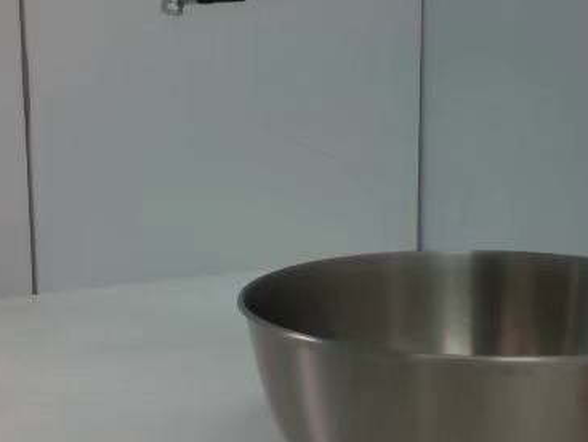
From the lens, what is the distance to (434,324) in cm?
52.6

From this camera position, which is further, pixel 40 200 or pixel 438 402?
pixel 40 200

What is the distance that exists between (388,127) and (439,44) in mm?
101

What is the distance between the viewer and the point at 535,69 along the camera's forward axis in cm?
85.6

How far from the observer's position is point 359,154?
0.970 metres

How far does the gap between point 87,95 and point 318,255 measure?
272 mm

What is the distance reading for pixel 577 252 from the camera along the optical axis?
2.716ft

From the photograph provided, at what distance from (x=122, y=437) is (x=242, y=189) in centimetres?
42.5

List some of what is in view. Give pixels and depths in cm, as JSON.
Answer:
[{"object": "bowl", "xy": [494, 393], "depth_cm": 34.3}]

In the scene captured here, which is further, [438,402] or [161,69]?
[161,69]

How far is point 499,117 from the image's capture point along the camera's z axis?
905 mm

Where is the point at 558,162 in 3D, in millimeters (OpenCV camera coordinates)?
(232, -51, 840)

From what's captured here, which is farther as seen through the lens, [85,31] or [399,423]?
[85,31]

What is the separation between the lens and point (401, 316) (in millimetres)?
525

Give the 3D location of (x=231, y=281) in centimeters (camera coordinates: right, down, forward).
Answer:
(-5.8, 5.6, 90.6)

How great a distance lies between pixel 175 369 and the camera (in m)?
0.643

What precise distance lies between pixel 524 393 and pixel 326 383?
76 mm

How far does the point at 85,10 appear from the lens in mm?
841
